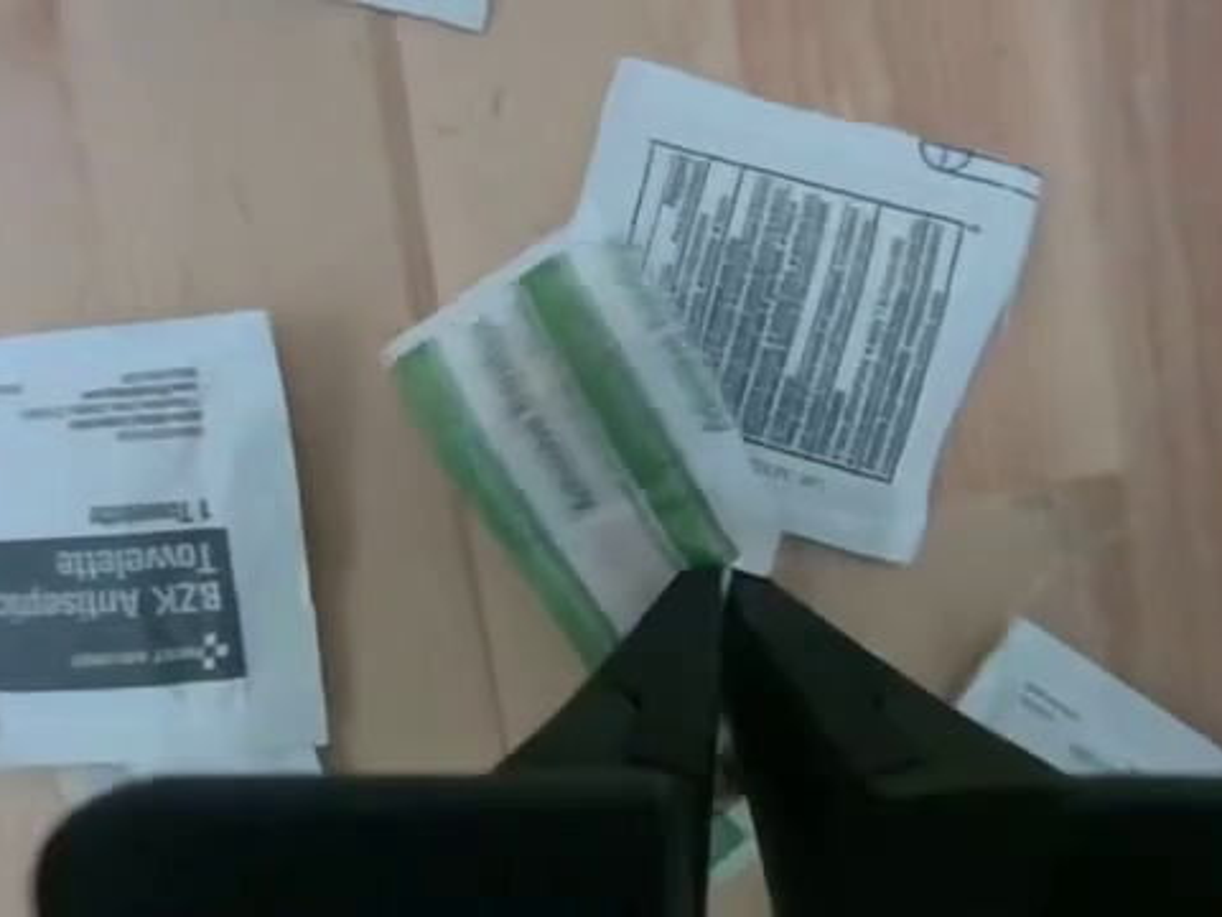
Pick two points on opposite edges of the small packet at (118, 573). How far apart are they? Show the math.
Physical span ~ 5.4 cm
Opposite edges: (94, 330), (137, 761)
Span in pixels = sqrt((137 - 94)**2 + (761 - 330)**2) = 433 px
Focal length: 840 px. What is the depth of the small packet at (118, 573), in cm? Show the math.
Distance = focal length * physical span / span in pixels = 840 * 5.4 / 433 = 10.5 cm
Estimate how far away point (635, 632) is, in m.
0.088
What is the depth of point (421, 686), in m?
0.104
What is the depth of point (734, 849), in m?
0.105
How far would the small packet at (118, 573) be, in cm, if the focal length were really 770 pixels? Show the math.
Distance = focal length * physical span / span in pixels = 770 * 5.4 / 433 = 9.6 cm
